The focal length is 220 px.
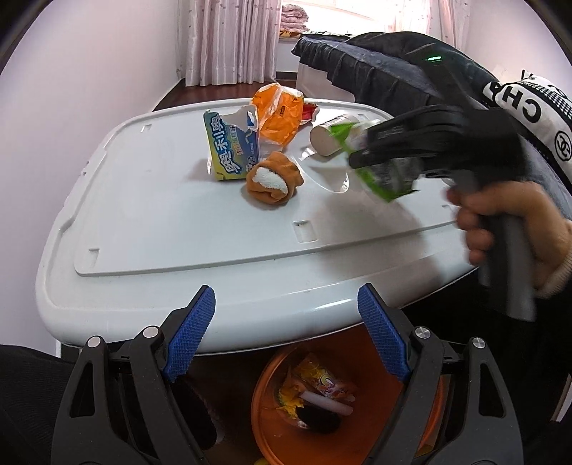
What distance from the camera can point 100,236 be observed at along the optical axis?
0.575 ft

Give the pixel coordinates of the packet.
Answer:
(378,167)

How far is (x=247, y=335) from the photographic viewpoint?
0.472 feet

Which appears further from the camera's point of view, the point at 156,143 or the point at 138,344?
the point at 156,143

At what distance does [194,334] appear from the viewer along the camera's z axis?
85 mm

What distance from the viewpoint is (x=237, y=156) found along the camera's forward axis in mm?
225

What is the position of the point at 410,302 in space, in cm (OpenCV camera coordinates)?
(11.9, 6.7, 18.1)

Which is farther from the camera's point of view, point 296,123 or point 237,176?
point 296,123

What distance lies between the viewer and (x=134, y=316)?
13.4 centimetres

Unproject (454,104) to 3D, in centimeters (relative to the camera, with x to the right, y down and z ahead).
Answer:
(11.3, -8.6, 9.6)

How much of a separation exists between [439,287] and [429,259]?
33mm

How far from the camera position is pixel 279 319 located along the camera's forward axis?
151 millimetres

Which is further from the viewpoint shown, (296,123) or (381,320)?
(296,123)

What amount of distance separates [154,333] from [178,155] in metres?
0.27

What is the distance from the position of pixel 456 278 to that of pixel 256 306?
22.6cm

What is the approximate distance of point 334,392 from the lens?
347mm

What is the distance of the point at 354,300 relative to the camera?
6.50 inches

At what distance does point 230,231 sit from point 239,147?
0.09 m

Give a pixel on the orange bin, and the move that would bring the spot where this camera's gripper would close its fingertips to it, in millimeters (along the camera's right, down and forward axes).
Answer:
(343, 404), offset (114, 318, 208)
